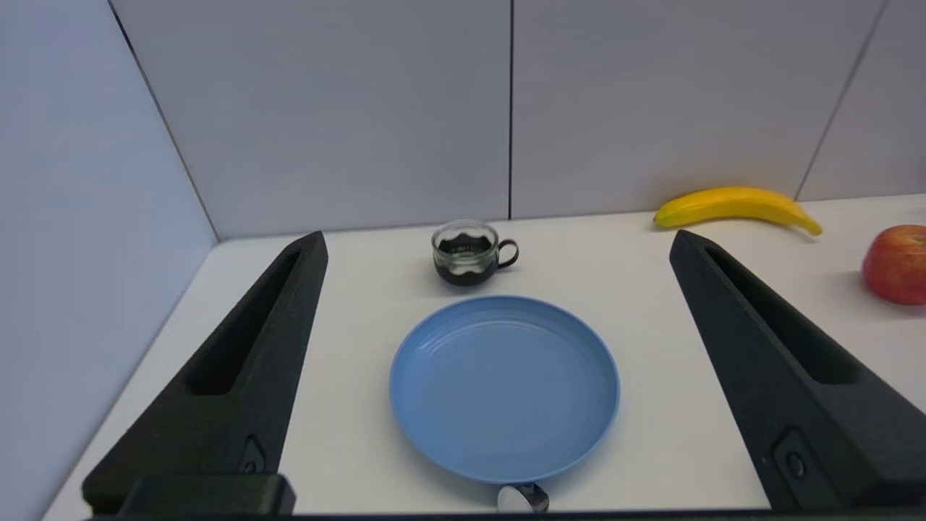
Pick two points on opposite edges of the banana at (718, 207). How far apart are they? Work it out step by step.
Physical size ≈ 17.6 cm
Endpoints: (663, 204), (804, 212)
Apparent size = √((804 − 663)² + (212 − 204)²) = 141 px
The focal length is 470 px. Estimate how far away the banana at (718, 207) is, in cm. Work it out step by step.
Distance = focal length × physical size ÷ apparent size = 470 × 17.6 ÷ 141 = 58.7 cm
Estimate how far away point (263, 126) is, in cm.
55.7
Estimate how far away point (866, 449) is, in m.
0.063
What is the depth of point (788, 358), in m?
0.077
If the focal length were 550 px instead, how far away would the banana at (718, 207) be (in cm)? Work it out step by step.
Distance = focal length × physical size ÷ apparent size = 550 × 17.6 ÷ 141 = 68.7 cm
